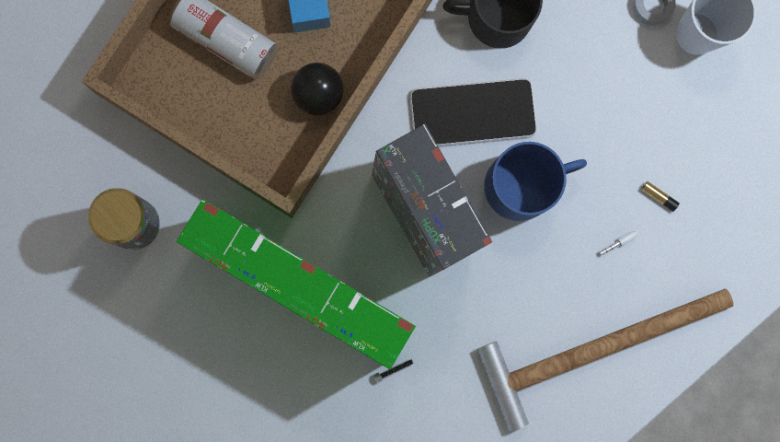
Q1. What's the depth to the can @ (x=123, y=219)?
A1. around 1.39 m

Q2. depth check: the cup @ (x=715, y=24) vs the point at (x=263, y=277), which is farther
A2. the cup @ (x=715, y=24)

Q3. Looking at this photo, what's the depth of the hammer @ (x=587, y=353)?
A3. around 1.50 m

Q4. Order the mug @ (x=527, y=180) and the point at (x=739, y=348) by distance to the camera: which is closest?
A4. the mug @ (x=527, y=180)

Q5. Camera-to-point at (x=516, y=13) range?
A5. around 1.55 m

